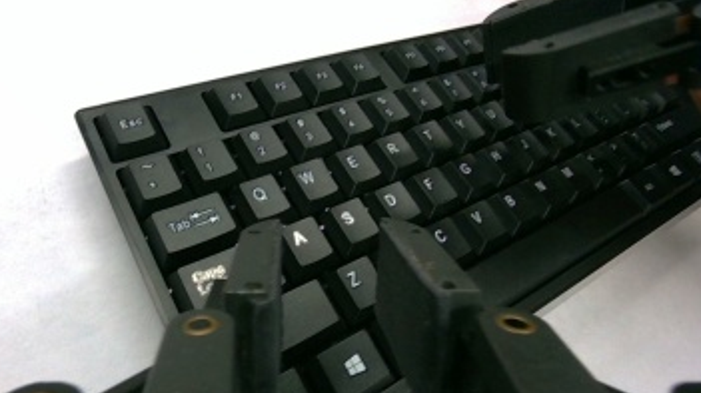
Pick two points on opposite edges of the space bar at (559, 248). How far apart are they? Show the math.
Real size ≈ 1.5 cm
Endpoints: (546, 226), (568, 264)
Apparent size = √((568 − 546)² + (264 − 226)²) = 44 px
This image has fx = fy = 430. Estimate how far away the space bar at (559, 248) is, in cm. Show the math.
Distance = focal length × real size / apparent size = 430 × 1.5 / 44 = 14.7 cm
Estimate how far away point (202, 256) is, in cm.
12.6
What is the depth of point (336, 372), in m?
0.115
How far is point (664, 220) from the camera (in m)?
0.185
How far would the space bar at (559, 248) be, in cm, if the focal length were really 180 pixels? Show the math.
Distance = focal length × real size / apparent size = 180 × 1.5 / 44 = 6.1 cm
